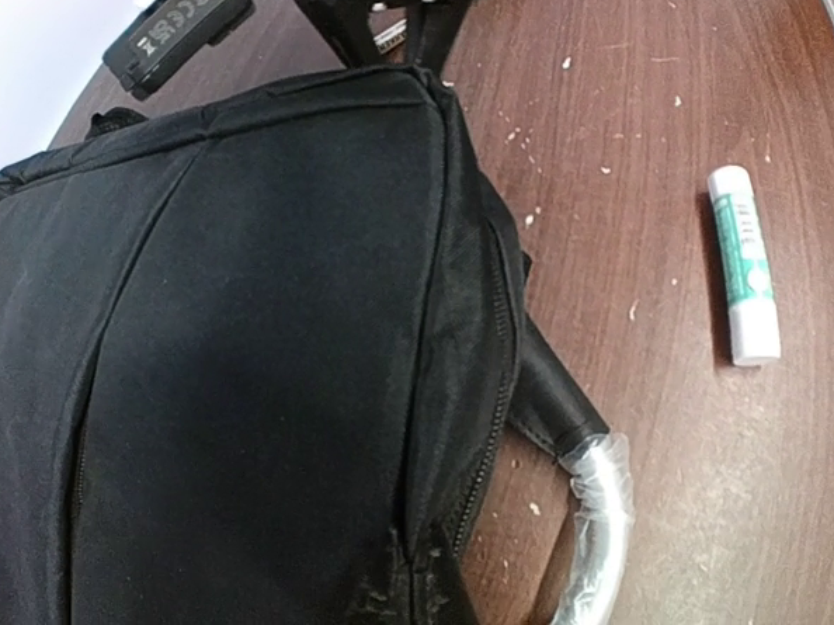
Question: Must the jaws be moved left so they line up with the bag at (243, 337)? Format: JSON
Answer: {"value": true}

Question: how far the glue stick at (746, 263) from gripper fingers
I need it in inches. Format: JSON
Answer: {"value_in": 6.2}

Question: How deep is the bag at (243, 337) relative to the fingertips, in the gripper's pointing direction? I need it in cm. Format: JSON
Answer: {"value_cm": 3.9}

